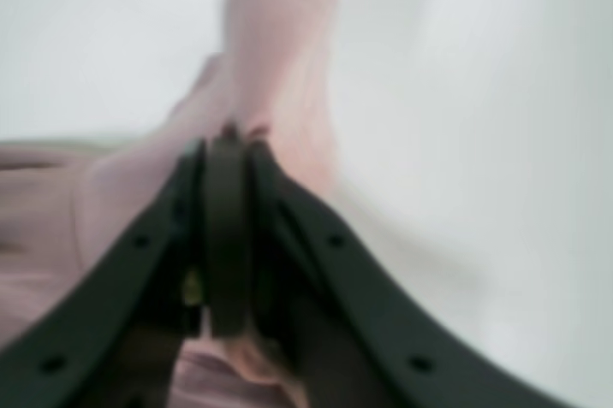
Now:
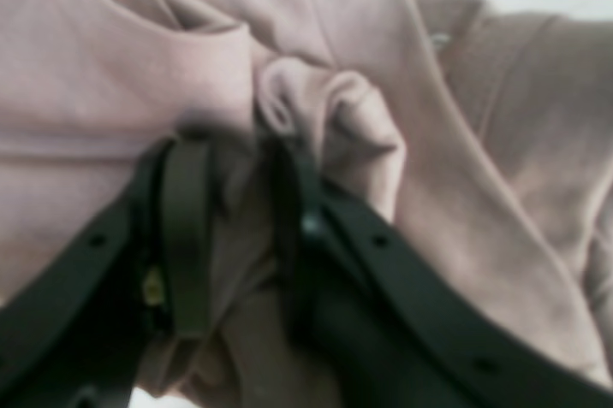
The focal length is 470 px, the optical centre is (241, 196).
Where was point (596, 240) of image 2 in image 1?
out of view
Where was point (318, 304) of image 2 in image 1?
on the gripper
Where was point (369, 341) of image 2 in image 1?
on the gripper
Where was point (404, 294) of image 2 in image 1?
on the gripper
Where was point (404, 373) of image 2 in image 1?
on the gripper
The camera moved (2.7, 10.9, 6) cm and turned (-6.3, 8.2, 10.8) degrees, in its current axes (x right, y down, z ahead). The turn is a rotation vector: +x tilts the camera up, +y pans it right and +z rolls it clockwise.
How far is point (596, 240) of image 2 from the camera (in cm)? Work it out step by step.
Same point in image 1: out of view, so can't triangulate
Depth by eye ≈ 9.8 cm
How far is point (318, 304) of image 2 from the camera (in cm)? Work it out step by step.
Same point in image 1: it moves with the camera, so can't triangulate
Depth by eye ≈ 9.3 cm
